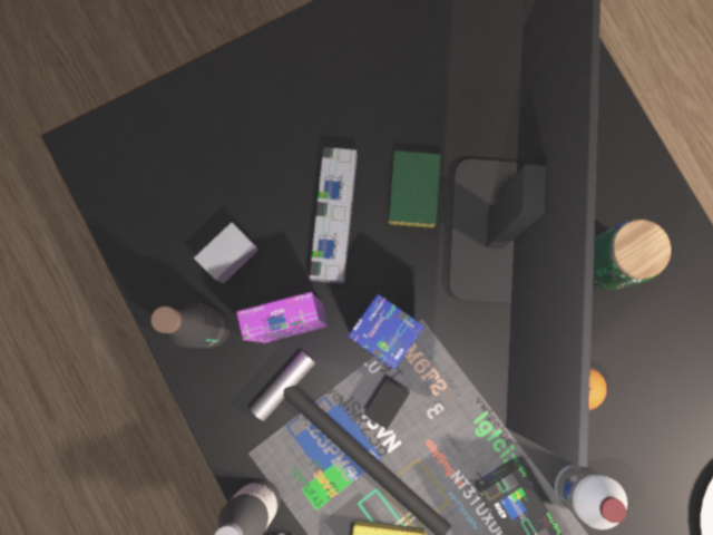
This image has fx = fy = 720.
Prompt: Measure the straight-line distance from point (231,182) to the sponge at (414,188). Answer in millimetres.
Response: approx. 281 mm

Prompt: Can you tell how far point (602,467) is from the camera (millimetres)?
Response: approx. 1040 mm

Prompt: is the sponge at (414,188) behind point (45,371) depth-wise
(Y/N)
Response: N

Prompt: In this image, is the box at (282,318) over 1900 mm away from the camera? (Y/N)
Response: N

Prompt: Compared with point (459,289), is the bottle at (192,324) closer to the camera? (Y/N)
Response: Y

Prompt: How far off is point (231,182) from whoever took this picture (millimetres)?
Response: approx. 1108 mm

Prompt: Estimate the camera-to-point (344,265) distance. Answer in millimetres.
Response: approx. 1051 mm

